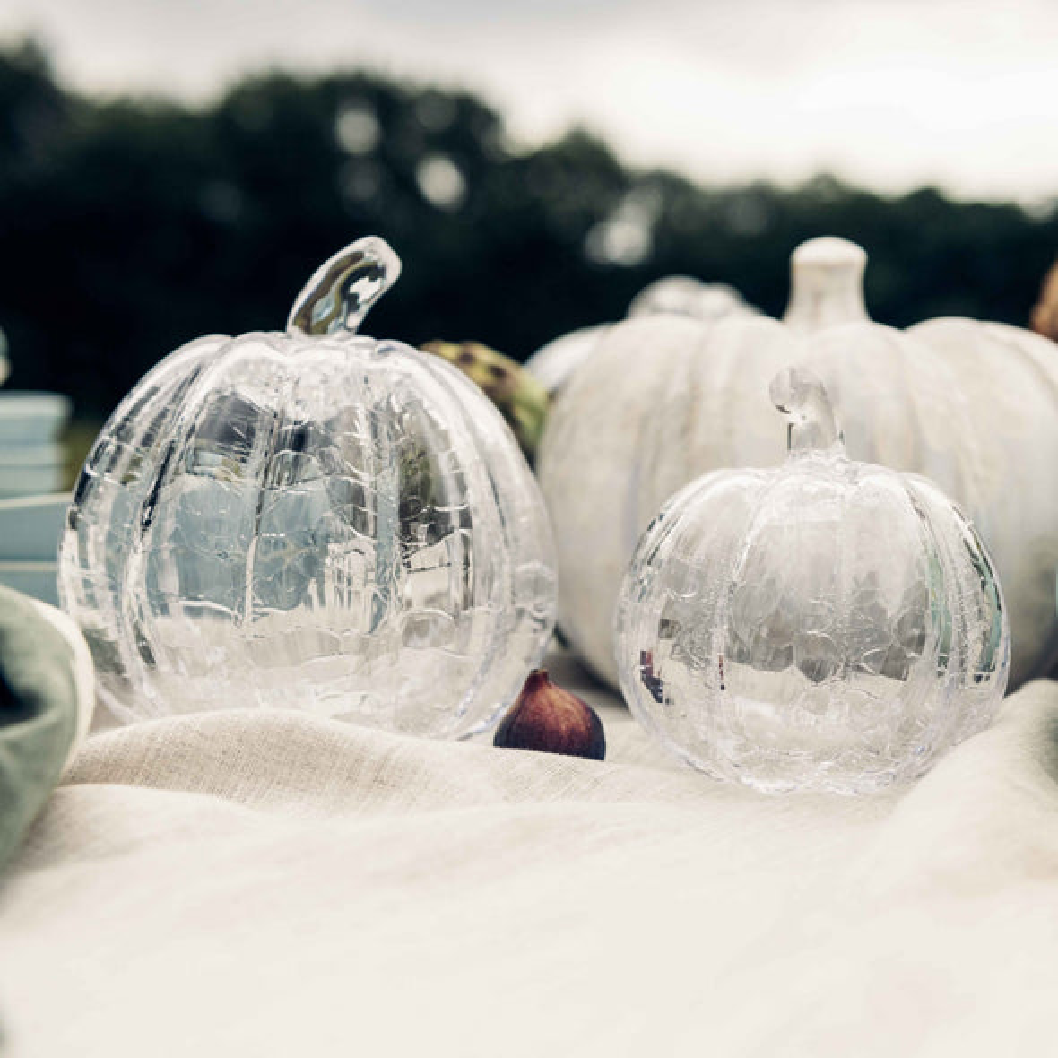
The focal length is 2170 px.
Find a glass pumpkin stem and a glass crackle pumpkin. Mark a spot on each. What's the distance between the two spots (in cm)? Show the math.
Glass pumpkin stem: at (345, 287), depth ≈ 82.3 cm
Glass crackle pumpkin: at (311, 529), depth ≈ 76.8 cm
Difference in the image plane ≈ 9.2 cm
Depth difference = 82.3 − 76.8 = 5.5 cm
Total distance = √(difference in the image plane² + depth difference²) = √(9.2² + 5.5²) = 10.7 cm
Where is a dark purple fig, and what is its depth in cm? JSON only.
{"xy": [551, 721], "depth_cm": 76.7}
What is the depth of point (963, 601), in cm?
74.3
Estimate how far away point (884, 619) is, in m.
0.730
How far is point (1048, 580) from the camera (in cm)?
87.9
